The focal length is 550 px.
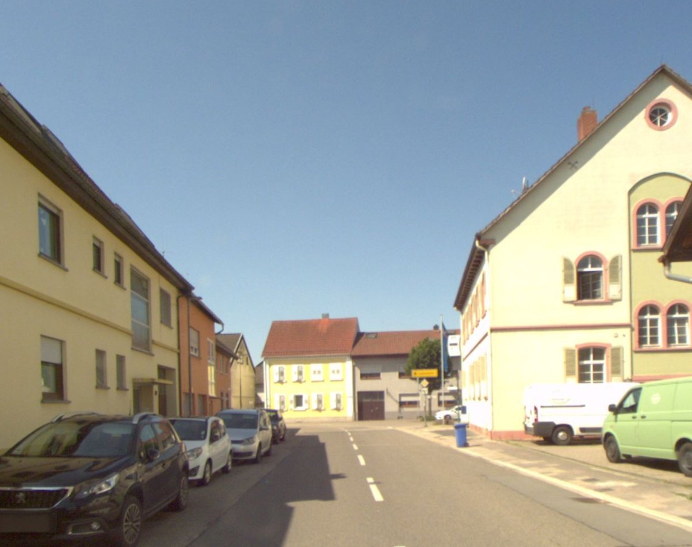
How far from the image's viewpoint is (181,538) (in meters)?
6.92

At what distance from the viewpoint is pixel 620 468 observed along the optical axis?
12.1 metres

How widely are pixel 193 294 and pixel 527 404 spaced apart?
14.4 meters

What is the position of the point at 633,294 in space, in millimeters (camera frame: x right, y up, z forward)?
(11461, -850, 21728)

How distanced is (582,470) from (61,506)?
11.1 metres

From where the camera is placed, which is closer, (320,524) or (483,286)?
(320,524)

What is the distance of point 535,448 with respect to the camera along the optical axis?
57.4 ft

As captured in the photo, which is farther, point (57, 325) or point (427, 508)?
point (57, 325)

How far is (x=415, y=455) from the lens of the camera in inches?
693

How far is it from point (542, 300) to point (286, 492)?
15.2 metres

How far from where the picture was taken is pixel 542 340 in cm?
2173

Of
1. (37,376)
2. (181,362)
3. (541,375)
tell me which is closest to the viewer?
(37,376)

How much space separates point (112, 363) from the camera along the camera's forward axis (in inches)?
608

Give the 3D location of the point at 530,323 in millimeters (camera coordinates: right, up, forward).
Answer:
(7500, -2004, 21962)

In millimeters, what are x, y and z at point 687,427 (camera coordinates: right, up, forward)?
(6479, -2826, 9687)

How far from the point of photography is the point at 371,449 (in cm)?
2055

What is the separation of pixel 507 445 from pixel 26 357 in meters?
15.1

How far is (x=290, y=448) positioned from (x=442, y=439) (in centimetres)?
703

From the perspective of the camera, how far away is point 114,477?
5.91 m

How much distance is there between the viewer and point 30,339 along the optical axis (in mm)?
11352

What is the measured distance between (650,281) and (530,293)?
4683mm

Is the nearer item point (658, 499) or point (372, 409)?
point (658, 499)

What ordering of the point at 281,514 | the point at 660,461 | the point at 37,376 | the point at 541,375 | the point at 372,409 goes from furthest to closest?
1. the point at 372,409
2. the point at 541,375
3. the point at 37,376
4. the point at 660,461
5. the point at 281,514
